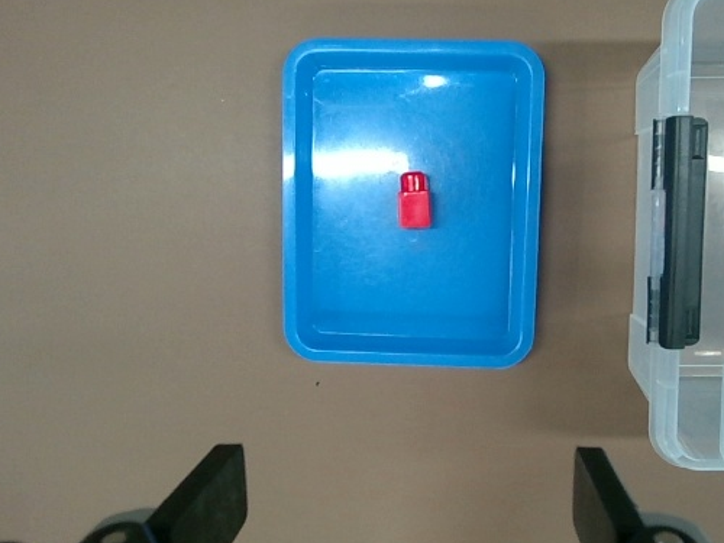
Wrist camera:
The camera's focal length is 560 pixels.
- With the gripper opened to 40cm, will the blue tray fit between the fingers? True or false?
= True.
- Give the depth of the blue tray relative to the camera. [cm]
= 59.5
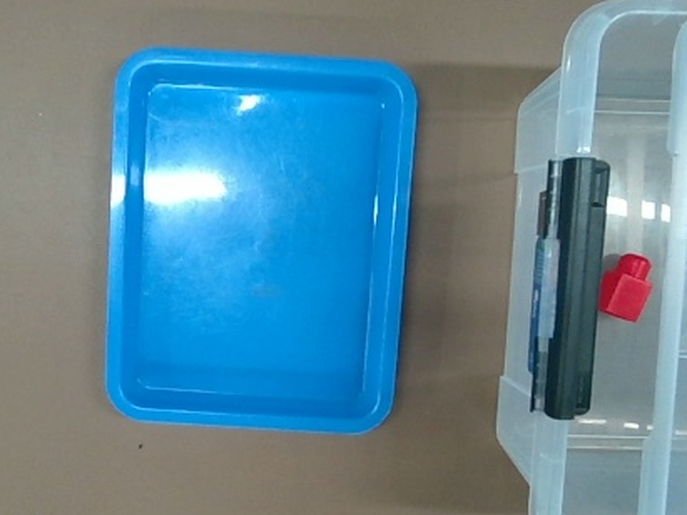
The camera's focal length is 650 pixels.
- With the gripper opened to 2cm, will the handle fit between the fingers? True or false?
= False.
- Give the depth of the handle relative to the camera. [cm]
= 43.1
